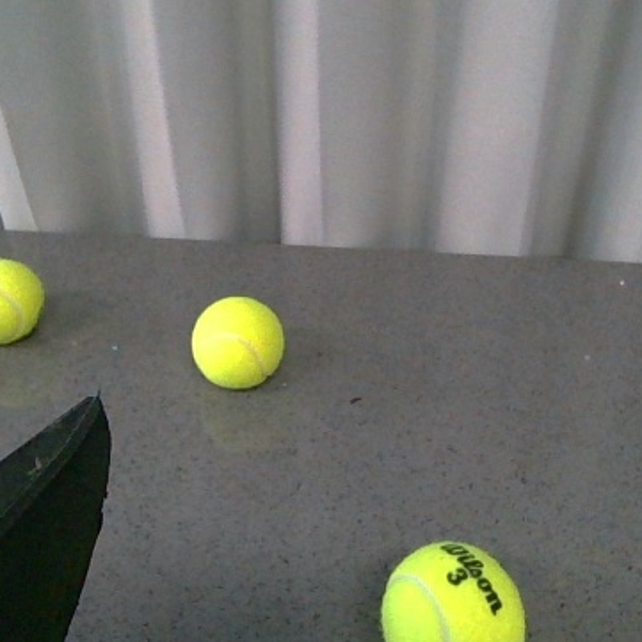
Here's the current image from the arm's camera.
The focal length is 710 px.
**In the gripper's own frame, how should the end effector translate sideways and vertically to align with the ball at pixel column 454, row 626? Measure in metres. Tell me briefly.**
Go 0.045 m right and 0.228 m down.

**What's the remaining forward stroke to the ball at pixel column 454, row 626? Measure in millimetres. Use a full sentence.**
The gripper's remaining advance to be level with the ball at pixel column 454, row 626 is 115 mm.

